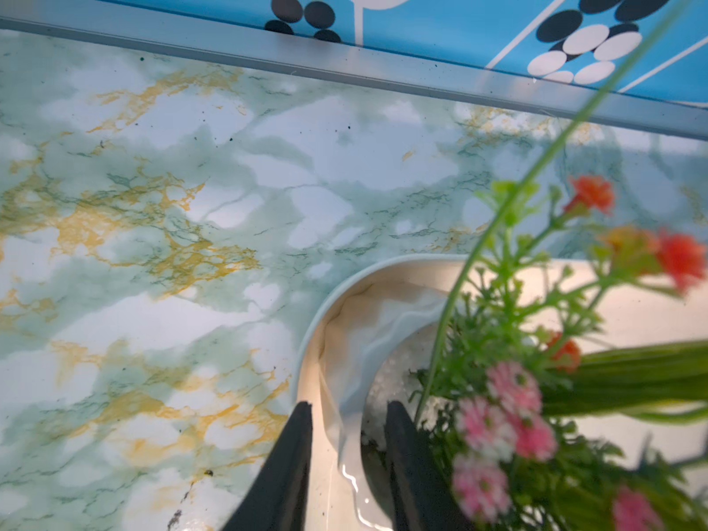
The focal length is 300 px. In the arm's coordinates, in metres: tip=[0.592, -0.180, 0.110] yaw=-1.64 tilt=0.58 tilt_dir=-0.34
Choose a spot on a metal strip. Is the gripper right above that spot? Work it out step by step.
Metal strip: pixel (115, 25)
Spot straight below the gripper: (318, 352)
Error right in the picture ≈ -0.122 m
Error up in the picture ≈ 0.181 m
Picture right, in the arm's axes = (cos(yaw), sin(yaw)) = (cos(-1.64), sin(-1.64)) = (-0.069, -0.998)
Picture up, in the arm's axes = (-sin(yaw), cos(yaw)) = (0.998, -0.069)
Move = error right × picture right + error up × picture up = -0.122 × (-0.069, -0.998) + 0.181 × (0.998, -0.069) = (0.189, 0.109) m
New position = tip + move = (0.592, -0.180) + (0.189, 0.109) = (0.781, -0.071) m
Length of the move = √(0.189² + 0.109²) = 0.218 m
Lined up (within 0.02 m)? 0.218 ≥ 0.02, so no
